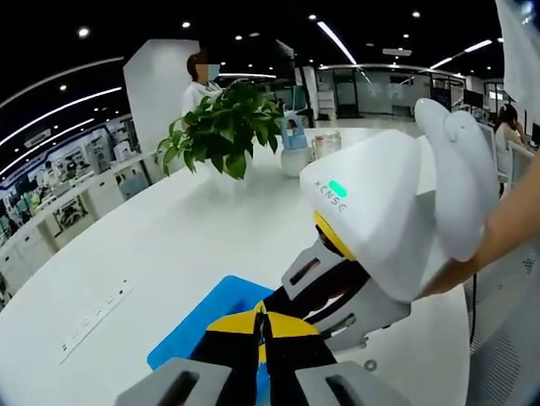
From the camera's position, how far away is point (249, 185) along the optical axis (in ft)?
2.18

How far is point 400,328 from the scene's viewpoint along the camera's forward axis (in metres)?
0.20

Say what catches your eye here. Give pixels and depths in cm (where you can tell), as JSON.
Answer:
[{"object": "potted plant", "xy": [223, 131], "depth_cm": 45.3}, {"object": "power strip", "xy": [96, 322]}]

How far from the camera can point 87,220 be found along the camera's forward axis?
1419 millimetres

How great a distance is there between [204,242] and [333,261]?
0.37 m

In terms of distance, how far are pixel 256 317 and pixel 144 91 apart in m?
2.70

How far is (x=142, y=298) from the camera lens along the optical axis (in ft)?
1.00

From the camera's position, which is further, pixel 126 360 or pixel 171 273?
pixel 171 273

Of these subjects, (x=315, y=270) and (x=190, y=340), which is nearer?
(x=315, y=270)

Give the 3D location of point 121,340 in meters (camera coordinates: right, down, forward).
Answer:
(-0.244, 0.226, 0.220)

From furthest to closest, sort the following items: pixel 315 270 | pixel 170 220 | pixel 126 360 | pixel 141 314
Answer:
pixel 170 220
pixel 141 314
pixel 126 360
pixel 315 270

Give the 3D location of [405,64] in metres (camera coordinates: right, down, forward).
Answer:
(3.474, -3.490, 3.535)

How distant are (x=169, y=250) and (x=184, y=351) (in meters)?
0.28

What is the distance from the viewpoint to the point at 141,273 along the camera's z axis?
1.194 feet

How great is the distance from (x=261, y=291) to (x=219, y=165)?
0.36 m

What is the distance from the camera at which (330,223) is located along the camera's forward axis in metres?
0.07

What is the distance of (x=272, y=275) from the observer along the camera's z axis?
327 millimetres

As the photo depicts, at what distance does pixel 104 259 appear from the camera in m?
0.42
